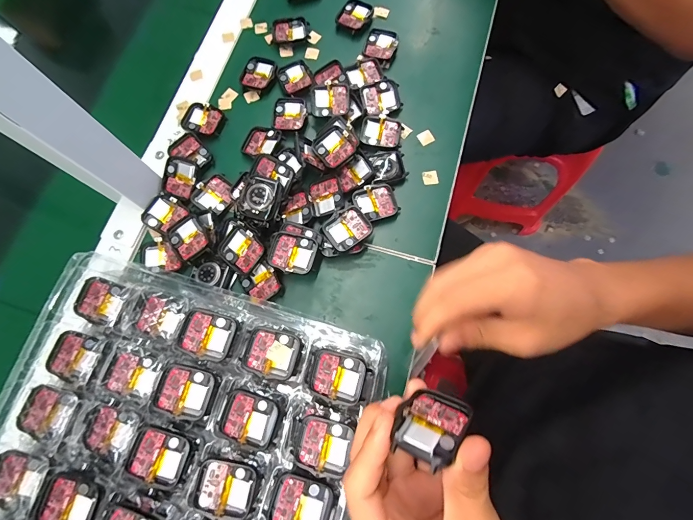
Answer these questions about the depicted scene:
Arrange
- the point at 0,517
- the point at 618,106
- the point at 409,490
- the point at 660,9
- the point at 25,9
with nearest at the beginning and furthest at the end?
the point at 409,490
the point at 0,517
the point at 660,9
the point at 618,106
the point at 25,9

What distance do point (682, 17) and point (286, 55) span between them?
43.7 cm

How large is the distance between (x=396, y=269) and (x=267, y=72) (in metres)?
0.278

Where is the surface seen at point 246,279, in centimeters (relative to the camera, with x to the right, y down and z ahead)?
(-9.9, 1.9, 33.4)

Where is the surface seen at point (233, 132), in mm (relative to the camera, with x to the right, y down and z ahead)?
(-130, -146, 388)

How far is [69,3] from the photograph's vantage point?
0.865 m

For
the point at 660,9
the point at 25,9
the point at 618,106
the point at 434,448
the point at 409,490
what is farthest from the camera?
the point at 25,9

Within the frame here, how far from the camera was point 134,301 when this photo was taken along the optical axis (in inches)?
11.68

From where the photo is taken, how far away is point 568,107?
0.560 meters

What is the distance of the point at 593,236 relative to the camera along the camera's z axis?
3.687 ft

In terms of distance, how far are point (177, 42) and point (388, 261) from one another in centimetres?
38.0

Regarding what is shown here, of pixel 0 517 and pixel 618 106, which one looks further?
pixel 618 106

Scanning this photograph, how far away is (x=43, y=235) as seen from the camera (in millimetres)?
357

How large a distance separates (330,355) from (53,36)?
116.4 centimetres

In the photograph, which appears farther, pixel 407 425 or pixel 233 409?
pixel 233 409

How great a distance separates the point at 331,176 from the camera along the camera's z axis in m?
0.353

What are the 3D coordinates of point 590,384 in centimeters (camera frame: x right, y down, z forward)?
(21.9, 11.2, 30.3)

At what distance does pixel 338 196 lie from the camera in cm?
34.3

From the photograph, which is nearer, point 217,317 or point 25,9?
point 217,317

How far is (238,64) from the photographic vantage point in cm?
41.0

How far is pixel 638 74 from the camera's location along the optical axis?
0.533 m

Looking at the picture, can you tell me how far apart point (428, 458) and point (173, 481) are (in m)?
0.202

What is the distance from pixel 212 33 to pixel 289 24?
10.0cm
